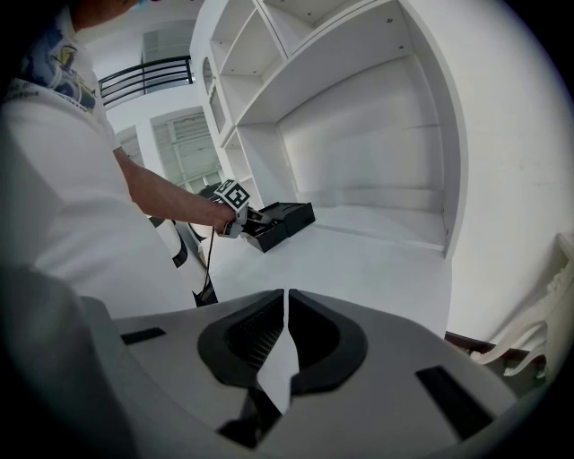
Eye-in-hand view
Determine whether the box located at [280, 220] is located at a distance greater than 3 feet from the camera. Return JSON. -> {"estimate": false}
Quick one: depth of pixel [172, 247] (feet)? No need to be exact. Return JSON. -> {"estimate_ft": 3}
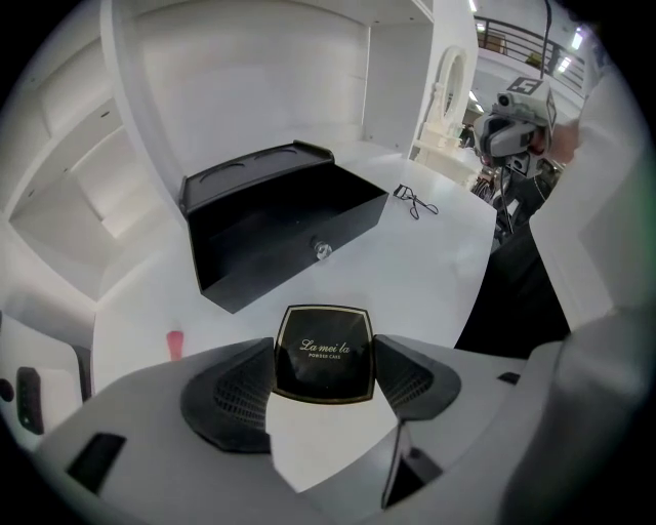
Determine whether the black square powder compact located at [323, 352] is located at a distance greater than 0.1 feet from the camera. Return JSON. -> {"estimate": true}
